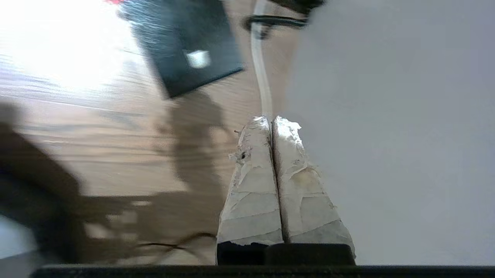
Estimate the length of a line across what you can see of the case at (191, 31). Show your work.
Real span ≈ 15.9 cm
Opposite edges: (144, 52), (227, 17)
Span in the image = √((227 − 144)² + (52 − 17)²) = 90 px
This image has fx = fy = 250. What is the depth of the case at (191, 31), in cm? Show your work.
Distance from the camera = focal length × real span / span in the image = 250 × 15.9 / 90 = 44.2 cm
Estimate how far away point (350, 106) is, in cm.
50.3
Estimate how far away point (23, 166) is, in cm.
50.0
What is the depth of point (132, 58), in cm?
52.9
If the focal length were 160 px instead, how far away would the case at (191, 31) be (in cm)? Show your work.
Distance from the camera = focal length × real span / span in the image = 160 × 15.9 / 90 = 28.3 cm
